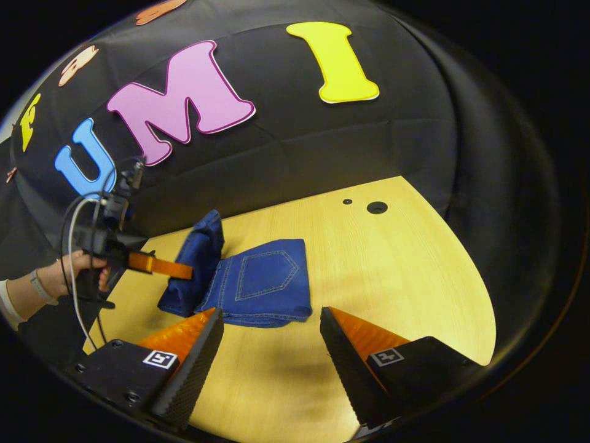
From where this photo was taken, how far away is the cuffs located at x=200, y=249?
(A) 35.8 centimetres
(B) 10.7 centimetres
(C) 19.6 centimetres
A
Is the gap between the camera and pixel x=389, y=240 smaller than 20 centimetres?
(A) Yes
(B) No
B
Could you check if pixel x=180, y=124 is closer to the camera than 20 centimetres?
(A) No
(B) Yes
A
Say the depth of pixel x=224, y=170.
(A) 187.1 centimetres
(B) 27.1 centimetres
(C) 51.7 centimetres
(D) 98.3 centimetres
C
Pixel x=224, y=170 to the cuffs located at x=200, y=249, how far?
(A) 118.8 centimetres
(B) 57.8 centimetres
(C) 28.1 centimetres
C
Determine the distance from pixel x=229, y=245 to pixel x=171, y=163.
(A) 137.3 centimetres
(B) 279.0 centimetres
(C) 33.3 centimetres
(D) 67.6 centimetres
C
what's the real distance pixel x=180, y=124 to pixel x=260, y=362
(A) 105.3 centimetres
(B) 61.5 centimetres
B
